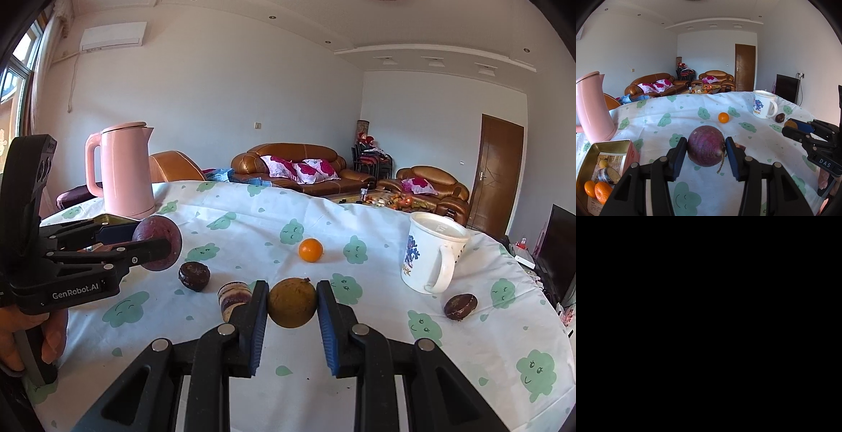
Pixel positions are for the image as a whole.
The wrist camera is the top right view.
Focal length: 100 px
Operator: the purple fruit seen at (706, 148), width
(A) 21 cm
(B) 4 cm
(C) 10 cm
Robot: (B)
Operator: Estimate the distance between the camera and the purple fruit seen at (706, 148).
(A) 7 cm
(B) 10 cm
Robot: (B)
